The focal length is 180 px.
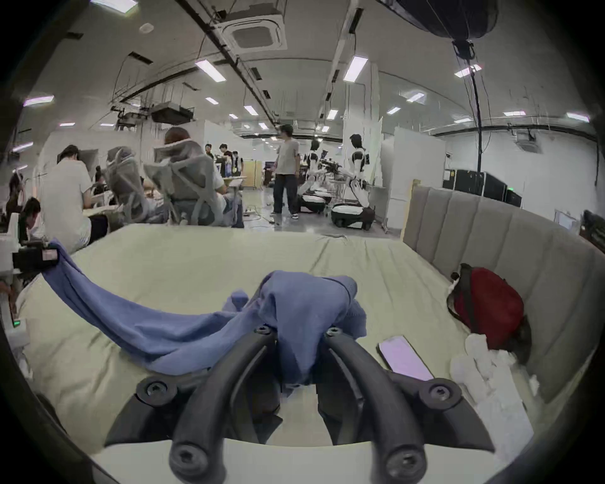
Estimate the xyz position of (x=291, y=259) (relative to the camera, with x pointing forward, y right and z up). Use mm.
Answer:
(685, -43, -66)

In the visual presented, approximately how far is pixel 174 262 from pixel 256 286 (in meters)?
0.367

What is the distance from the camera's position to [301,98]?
5.749 m

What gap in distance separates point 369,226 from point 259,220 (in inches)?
71.66

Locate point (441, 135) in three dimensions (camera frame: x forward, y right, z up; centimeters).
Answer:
(497.2, 567.0, 433.9)

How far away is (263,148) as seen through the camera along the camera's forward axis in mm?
6971

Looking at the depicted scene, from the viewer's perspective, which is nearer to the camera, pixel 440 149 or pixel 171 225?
pixel 171 225

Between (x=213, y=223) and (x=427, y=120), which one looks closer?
(x=213, y=223)

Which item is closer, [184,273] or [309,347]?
[309,347]

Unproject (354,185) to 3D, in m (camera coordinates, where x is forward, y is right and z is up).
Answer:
(2.717, 0.843, 0.915)

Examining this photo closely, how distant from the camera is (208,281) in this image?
501 mm

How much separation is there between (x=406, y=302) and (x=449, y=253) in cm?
33.4

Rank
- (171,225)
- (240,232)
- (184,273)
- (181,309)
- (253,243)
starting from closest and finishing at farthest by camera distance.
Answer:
(181,309)
(184,273)
(253,243)
(240,232)
(171,225)

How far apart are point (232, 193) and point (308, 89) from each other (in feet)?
22.210

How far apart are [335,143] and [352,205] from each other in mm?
5149

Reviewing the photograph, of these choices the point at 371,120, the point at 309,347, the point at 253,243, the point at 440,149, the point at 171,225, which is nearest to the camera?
the point at 309,347

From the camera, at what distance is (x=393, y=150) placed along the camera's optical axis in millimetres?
2390

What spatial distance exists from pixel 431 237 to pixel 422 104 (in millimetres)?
7685

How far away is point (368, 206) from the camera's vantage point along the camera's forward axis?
2803 mm

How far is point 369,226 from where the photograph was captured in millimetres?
2745

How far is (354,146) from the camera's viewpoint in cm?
256.1

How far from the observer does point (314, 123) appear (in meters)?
6.617

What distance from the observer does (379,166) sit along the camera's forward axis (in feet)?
10.260
